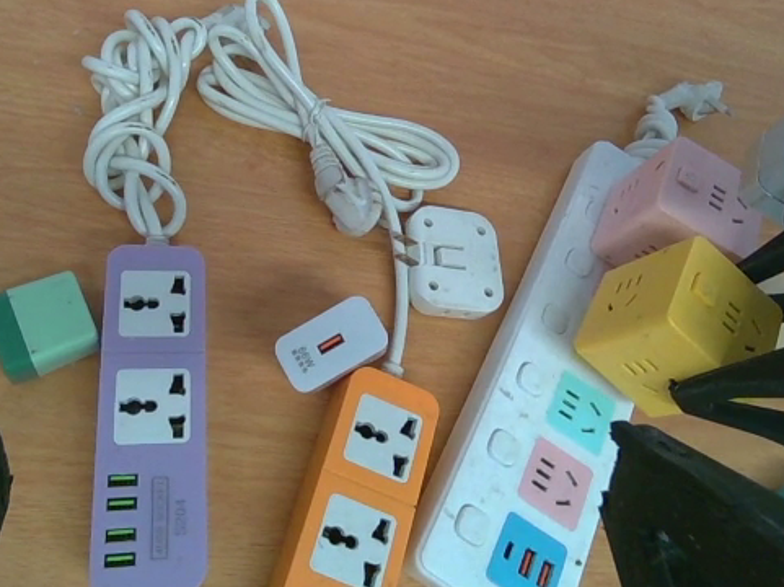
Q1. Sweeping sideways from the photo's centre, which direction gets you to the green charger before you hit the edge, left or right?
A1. left

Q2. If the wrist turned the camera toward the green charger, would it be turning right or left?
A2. left

